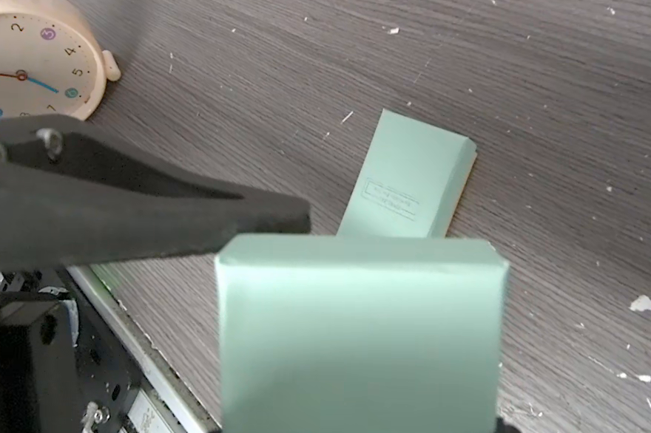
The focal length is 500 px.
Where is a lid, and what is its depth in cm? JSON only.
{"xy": [356, 334], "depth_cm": 8.1}
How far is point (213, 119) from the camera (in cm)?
38.7
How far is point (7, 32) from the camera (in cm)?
36.5
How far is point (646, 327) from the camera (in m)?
0.215
